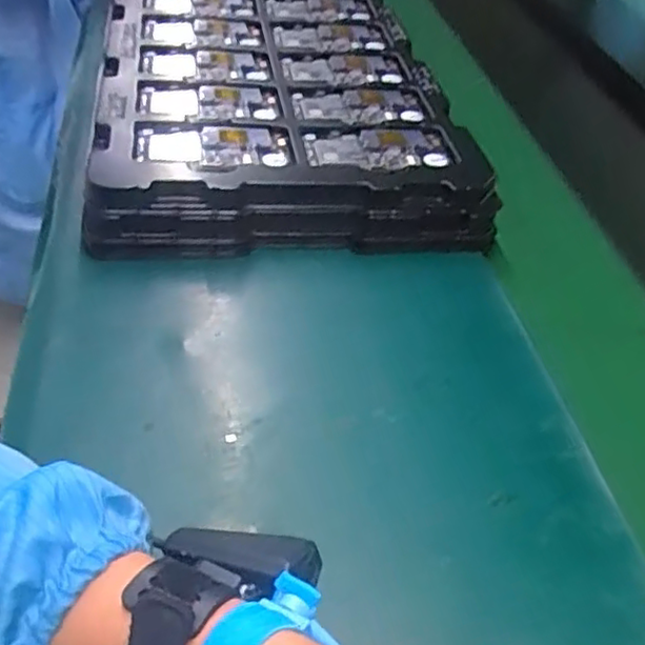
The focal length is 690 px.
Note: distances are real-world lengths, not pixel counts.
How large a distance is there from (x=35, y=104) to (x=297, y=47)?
440mm

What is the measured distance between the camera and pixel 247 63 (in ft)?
2.370

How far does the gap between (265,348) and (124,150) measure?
0.675 ft

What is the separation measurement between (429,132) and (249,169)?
0.183 metres

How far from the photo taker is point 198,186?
1.713 ft

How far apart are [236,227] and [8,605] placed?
33.8cm

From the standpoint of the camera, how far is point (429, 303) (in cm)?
51.2

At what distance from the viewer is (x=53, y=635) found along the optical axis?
26.7cm

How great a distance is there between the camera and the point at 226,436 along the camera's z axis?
421mm

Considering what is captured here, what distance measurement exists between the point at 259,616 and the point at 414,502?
176 mm

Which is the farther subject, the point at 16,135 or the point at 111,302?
the point at 16,135

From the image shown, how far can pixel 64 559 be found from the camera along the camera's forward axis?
27.7 cm

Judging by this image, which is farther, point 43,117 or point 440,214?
point 43,117

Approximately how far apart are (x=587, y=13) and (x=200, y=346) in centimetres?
150.9

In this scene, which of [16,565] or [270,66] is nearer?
[16,565]

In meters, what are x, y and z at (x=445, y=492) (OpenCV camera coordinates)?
(0.075, 0.103, 0.417)

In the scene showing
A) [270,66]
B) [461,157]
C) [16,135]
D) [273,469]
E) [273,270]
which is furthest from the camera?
[16,135]

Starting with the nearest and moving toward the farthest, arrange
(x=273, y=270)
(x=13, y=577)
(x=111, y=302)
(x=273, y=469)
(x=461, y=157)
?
(x=13, y=577) < (x=273, y=469) < (x=111, y=302) < (x=273, y=270) < (x=461, y=157)

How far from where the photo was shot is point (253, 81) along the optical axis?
0.689 m

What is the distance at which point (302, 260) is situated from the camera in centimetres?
54.4

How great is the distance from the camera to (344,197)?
0.568 m

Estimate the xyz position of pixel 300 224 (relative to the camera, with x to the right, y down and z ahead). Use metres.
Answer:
(-0.017, -0.078, 0.552)

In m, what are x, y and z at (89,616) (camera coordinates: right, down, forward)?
(-0.089, 0.112, 0.262)
